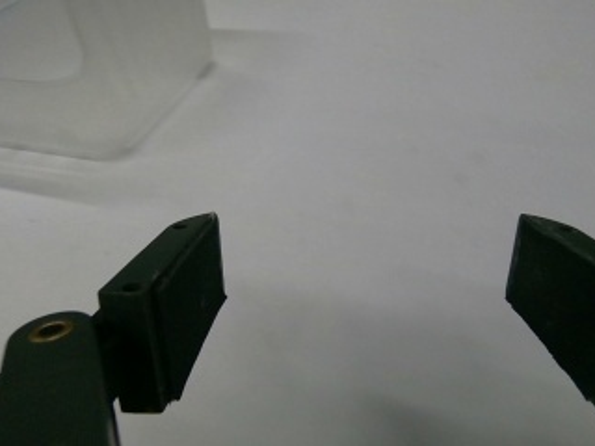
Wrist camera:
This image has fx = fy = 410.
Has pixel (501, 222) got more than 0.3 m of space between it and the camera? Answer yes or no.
No

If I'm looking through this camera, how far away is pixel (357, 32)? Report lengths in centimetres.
Approximately 31.3 cm

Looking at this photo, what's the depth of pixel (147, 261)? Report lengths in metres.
Approximately 0.077 m

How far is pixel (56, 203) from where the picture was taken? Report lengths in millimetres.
Approximately 224 mm

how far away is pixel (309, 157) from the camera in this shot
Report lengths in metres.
Approximately 0.221 m

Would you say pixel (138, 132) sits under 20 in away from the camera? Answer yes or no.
Yes

